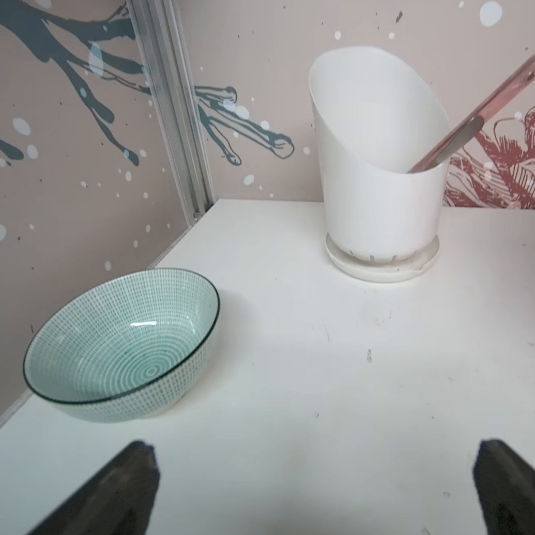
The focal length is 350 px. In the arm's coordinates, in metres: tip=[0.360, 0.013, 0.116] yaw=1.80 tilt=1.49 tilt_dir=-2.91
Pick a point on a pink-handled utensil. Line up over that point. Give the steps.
Pink-handled utensil: at (492, 105)
Where the gripper would land: below the image
Error right in the image ≈ 0.129 m
Error up in the image ≈ 0.214 m
Image right, in the arm's axes = (cos(yaw), sin(yaw)) = (cos(1.80), sin(1.80)) = (-0.227, 0.974)
Image up, in the arm's axes = (-sin(yaw), cos(yaw)) = (-0.974, -0.227)
Move = error right × image right + error up × image up = 0.129 × (-0.227, 0.974) + 0.214 × (-0.974, -0.227) = (-0.238, 0.077) m
Goal = tip + move = (0.360, 0.013) + (-0.238, 0.077) = (0.122, 0.090) m
Distance to move = √((-0.238)² + 0.077²) = 0.250 m
Lined up before moving (within 0.02 m)? 0.250 ≥ 0.02, so no
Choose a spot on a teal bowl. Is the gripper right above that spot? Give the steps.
Teal bowl: at (122, 345)
Where the gripper would land: below the image
Error right in the image ≈ -0.147 m
Error up in the image ≈ 0.133 m
Image right, in the arm's axes = (cos(yaw), sin(yaw)) = (cos(1.80), sin(1.80)) = (-0.227, 0.974)
Image up, in the arm's axes = (-sin(yaw), cos(yaw)) = (-0.974, -0.227)
Move = error right × image right + error up × image up = -0.147 × (-0.227, 0.974) + 0.133 × (-0.974, -0.227) = (-0.096, -0.173) m
Goal = tip + move = (0.360, 0.013) + (-0.096, -0.173) = (0.264, -0.160) m
Distance to move = √((-0.096)² + (-0.173)²) = 0.198 m
Lined up (within 0.02 m)? 0.198 ≥ 0.02, so no
